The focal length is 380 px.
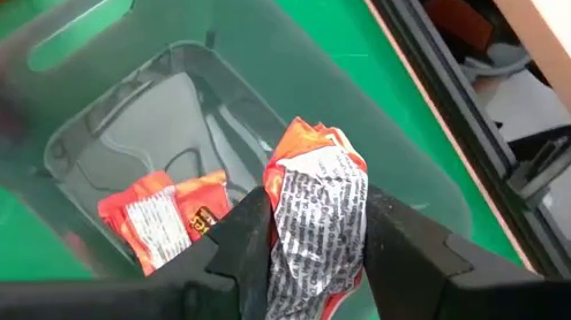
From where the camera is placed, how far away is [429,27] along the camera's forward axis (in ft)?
0.88

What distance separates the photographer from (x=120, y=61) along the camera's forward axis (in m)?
0.20

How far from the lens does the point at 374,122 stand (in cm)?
17.5

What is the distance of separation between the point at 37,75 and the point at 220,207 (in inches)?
4.28

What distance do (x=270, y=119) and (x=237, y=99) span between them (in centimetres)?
2.5

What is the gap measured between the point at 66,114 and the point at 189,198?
0.09 meters

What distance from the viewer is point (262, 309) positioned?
0.300 ft

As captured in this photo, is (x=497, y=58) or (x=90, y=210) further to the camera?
(x=497, y=58)

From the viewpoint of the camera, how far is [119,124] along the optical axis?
0.717ft

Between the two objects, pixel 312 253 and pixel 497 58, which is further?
pixel 497 58

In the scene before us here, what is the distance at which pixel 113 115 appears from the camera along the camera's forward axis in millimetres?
219

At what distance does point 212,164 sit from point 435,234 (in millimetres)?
168

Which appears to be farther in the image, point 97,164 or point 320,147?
point 97,164

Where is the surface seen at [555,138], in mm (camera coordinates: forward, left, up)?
(273, -193, 15)

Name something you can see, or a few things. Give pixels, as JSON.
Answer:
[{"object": "clear grey tray", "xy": [80, 66]}]

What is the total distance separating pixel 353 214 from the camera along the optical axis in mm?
94

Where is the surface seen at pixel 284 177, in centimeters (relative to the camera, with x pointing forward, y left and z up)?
(9.5, 0.0, -0.4)

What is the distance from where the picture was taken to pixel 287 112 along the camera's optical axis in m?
0.23
